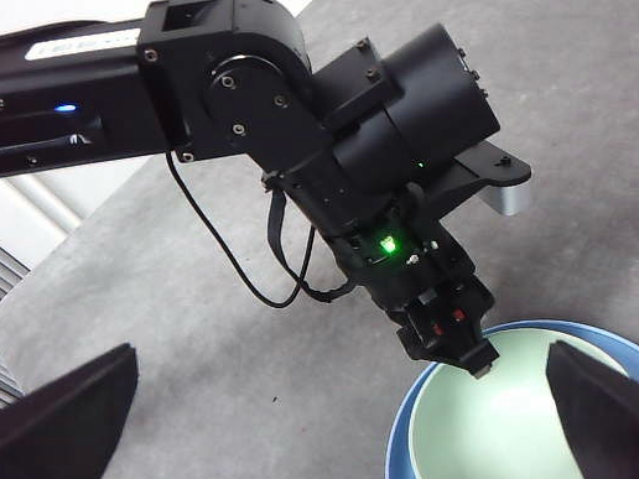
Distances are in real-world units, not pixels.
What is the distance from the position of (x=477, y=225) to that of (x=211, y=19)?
344 mm

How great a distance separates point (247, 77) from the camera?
23.5 centimetres

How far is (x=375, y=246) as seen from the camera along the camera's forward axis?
0.965 feet

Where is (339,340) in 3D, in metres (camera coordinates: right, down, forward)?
(0.018, 0.089, 0.492)

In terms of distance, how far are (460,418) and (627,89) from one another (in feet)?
1.232

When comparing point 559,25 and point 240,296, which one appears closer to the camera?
point 240,296

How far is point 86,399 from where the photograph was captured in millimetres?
104

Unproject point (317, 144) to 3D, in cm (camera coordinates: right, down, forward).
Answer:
(-0.1, -4.5, 26.0)

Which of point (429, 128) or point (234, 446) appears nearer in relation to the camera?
point (429, 128)

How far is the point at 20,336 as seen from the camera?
2.312ft

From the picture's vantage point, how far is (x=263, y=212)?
65.8cm

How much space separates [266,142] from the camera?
0.260 metres

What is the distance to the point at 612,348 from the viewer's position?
0.369m

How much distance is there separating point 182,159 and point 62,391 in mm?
187

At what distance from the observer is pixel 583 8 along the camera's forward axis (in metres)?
0.648

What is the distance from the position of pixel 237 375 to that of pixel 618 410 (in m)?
0.453

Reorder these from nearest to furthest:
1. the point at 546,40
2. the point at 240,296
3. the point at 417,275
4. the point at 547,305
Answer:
the point at 417,275, the point at 547,305, the point at 240,296, the point at 546,40

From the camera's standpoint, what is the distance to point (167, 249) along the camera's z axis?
2.263 feet

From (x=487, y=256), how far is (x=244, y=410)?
0.817 feet

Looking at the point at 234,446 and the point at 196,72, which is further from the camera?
the point at 234,446

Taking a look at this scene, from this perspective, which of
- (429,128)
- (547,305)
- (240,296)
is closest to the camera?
(429,128)

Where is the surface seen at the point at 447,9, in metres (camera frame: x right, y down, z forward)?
(0.181, -0.326, 0.777)

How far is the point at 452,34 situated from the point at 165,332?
20.44 inches
